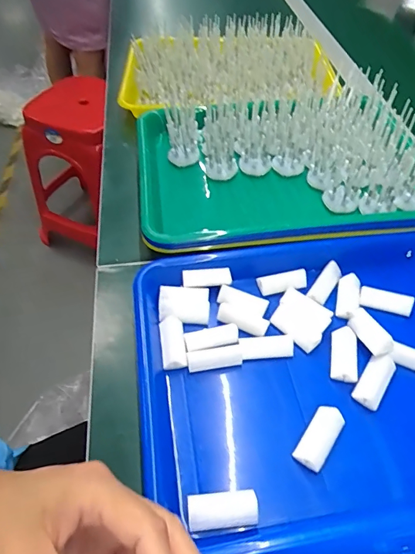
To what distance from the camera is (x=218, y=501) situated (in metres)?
0.280

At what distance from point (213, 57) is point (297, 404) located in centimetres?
54.3

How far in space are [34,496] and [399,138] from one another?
0.484 m

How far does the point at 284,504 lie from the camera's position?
0.929 ft

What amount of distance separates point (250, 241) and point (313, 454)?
0.200m

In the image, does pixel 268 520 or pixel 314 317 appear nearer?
pixel 268 520

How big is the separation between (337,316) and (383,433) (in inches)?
4.17

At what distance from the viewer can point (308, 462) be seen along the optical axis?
0.296 meters

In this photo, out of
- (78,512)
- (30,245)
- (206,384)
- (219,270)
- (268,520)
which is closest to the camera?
(78,512)

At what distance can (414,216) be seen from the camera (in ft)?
1.402

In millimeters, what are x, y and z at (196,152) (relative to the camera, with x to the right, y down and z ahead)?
(-13, -151, 504)

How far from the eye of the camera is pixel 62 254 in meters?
1.337

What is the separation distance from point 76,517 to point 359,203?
15.61 inches

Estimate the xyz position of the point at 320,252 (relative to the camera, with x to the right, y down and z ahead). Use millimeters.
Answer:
(114, -25, 417)

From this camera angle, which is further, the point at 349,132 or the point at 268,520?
the point at 349,132

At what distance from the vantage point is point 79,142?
1060 millimetres

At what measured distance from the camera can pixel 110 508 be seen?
19.9 centimetres

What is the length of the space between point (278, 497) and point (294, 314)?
0.151 meters

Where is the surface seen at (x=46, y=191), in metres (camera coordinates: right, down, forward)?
(-0.512, -0.270, 1.309)

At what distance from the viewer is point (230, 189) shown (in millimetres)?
506

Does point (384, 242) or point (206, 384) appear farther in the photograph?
point (384, 242)

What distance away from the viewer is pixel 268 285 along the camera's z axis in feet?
1.310

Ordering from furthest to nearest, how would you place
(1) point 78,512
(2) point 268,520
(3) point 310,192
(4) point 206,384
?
(3) point 310,192, (4) point 206,384, (2) point 268,520, (1) point 78,512
